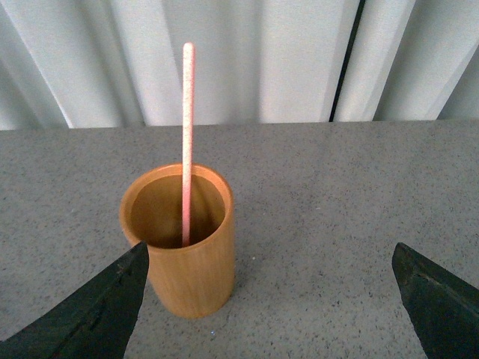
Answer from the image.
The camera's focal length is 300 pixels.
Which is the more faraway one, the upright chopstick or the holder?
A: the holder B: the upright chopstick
B
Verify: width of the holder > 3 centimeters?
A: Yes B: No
A
